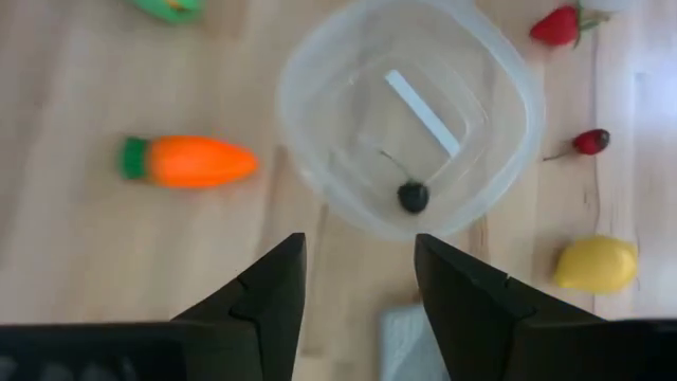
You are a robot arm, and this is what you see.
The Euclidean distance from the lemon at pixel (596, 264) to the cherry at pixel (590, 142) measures 10.0 centimetres.
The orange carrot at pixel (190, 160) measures 3.6 centimetres across.
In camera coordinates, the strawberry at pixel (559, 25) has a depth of 28.8 centimetres.
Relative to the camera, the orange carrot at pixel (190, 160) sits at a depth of 23.2 centimetres.
